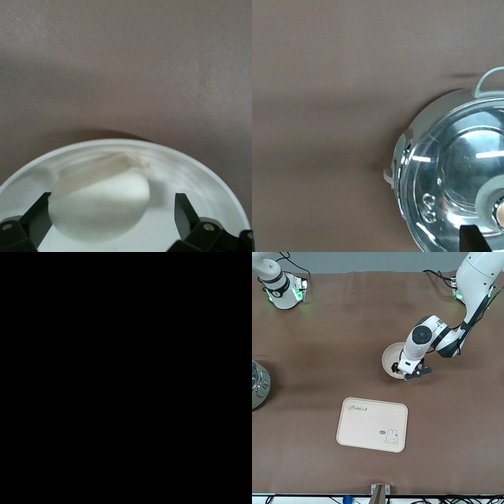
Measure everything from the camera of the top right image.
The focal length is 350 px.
What is the depth value of the surface at column 320, row 165? In centimeters, please. Just the number.
56.9

How far apart, point to point, are the surface at column 321, row 120 and the surface at column 471, row 147? In centimeters, please. Just the number.
23.5

For the log: distance between the surface at column 286, row 202 and the surface at column 410, row 91? In centimeters, please. Just the number.
27.4

What is the distance between the camera and the surface at column 357, row 169? In centimeters, please. Just the number.
56.7

